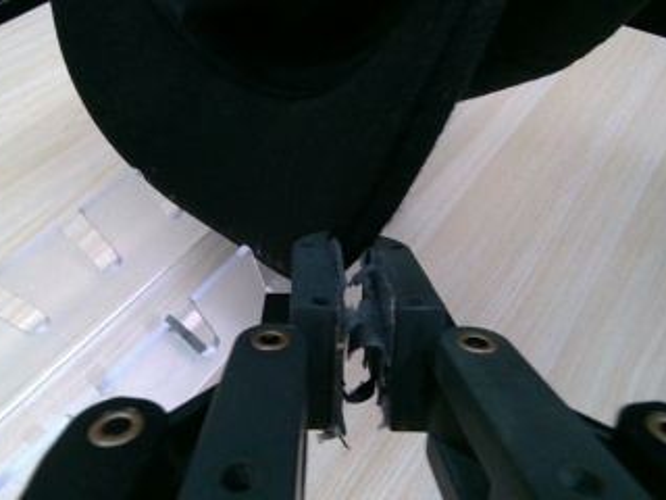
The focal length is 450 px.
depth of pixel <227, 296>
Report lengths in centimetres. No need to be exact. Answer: The depth is 17 cm.
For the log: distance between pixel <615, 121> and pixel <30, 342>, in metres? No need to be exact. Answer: approx 0.37 m
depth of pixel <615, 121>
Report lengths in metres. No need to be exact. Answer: Around 0.31 m.
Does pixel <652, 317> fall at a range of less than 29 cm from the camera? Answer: yes
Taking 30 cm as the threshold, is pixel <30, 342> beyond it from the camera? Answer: no
